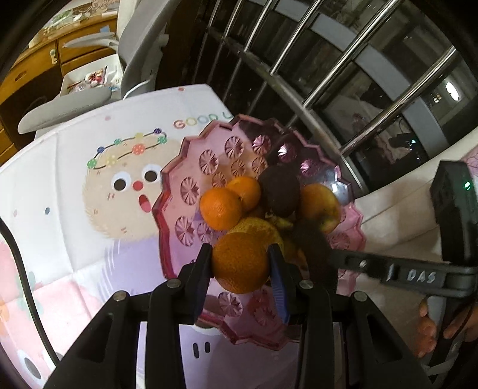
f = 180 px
The small round orange at column 239, row 262 is the goal: which vertical direction on screen gets the pink scalloped fruit plate at column 233, row 149 there?
=> Down
Is the small round orange at column 239, row 262 less than 7 centimetres in width? (Y/N)
=> Y
If the small round orange at column 239, row 262 were pushed to the pink scalloped fruit plate at column 233, row 149, would it move closer to the viewer or farther from the viewer?
=> Farther
